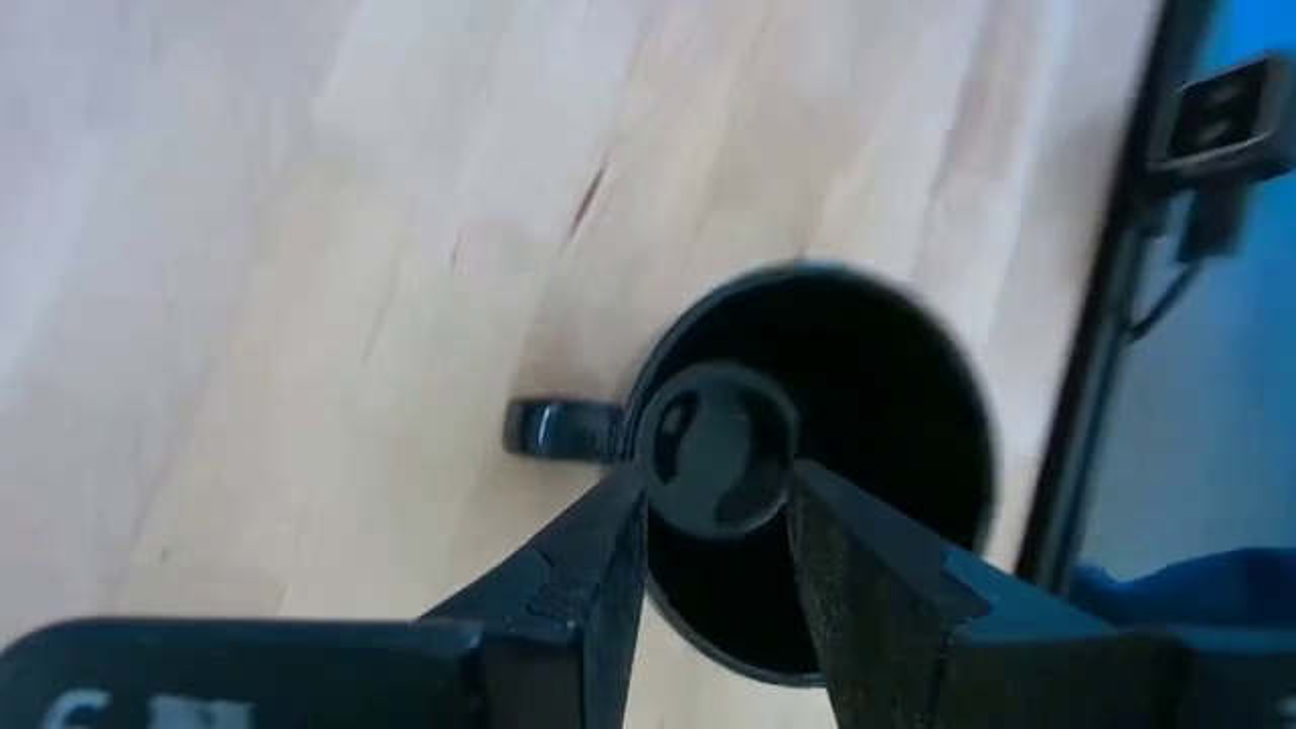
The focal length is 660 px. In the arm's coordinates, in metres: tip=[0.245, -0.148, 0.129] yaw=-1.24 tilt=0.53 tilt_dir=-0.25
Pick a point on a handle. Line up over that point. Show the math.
Handle: pixel (555, 428)
Spot straight below the gripper: (568, 454)
Error right in the image ≈ -0.014 m
Error up in the image ≈ 0.010 m
Image right, in the arm's axes = (cos(yaw), sin(yaw)) = (cos(-1.24), sin(-1.24)) = (0.325, -0.946)
Image up, in the arm's axes = (-sin(yaw), cos(yaw)) = (0.946, 0.325)
Move = error right * image right + error up * image up = -0.014 * (0.325, -0.946) + 0.010 * (0.946, 0.325) = (0.005, 0.016) m
New position = tip + move = (0.245, -0.148) + (0.005, 0.016) = (0.250, -0.132) m
Length of the move = sqrt(0.005^2 + 0.016^2) = 0.017 m
Already lined up (within 0.02 m)? 0.017 < 0.02, so yes
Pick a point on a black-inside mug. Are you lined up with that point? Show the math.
Black-inside mug: pixel (802, 322)
Spot straight below the gripper: (568, 454)
Error right in the image ≈ 0.068 m
Error up in the image ≈ 0.044 m
Image right, in the arm's axes = (cos(yaw), sin(yaw)) = (cos(-1.24), sin(-1.24)) = (0.325, -0.946)
Image up, in the arm's axes = (-sin(yaw), cos(yaw)) = (0.946, 0.325)
Move = error right * image right + error up * image up = 0.068 * (0.325, -0.946) + 0.044 * (0.946, 0.325) = (0.064, -0.050) m
New position = tip + move = (0.245, -0.148) + (0.064, -0.050) = (0.309, -0.198) m
Length of the move = sqrt(0.064^2 + (-0.050)^2) = 0.081 m
Lined up (within 0.02 m)? 0.081 >= 0.02, so no
